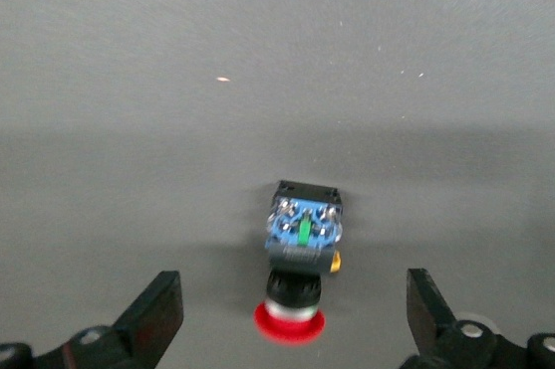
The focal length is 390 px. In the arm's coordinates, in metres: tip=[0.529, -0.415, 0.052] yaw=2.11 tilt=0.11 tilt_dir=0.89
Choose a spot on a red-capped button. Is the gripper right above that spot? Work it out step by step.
Red-capped button: at (297, 260)
Where the gripper would land: (296, 266)
Gap right in the image ≈ 0.001 m
Gap up in the image ≈ 0.003 m
Image right, in the arm's axes = (cos(yaw), sin(yaw)) = (cos(2.11), sin(2.11)) = (-0.513, 0.858)
Image up, in the arm's axes = (-sin(yaw), cos(yaw)) = (-0.858, -0.513)
Move = gap right × image right + gap up × image up = 0.001 × (-0.513, 0.858) + 0.003 × (-0.858, -0.513) = (-0.003, -0.001) m
New position = tip + move = (0.529, -0.415) + (-0.003, -0.001) = (0.526, -0.416) m
Length of the move = √((-0.003)² + (-0.001)²) = 0.003 m
Lined up (within 0.02 m)? 0.003 < 0.02, so yes
